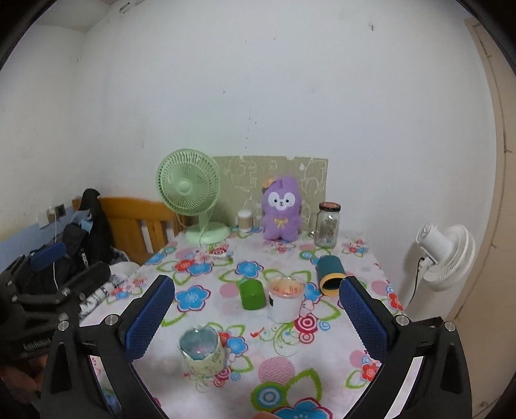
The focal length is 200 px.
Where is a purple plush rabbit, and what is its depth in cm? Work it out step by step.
Pixel: (282, 199)
Endpoints: (281, 238), (282, 177)
Size in pixels = √((282 − 281)² + (238 − 177)²) = 61 px
True size ≈ 21.5 cm
Depth = focal length × true size / size in pixels = 200 × 21.5 / 61 = 70.5 cm
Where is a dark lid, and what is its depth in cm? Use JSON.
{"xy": [332, 207], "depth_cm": 58.1}
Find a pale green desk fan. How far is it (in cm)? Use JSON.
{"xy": [189, 175], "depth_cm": 54.9}
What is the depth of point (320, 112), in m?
0.604
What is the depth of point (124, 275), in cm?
63.1
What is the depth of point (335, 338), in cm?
29.7
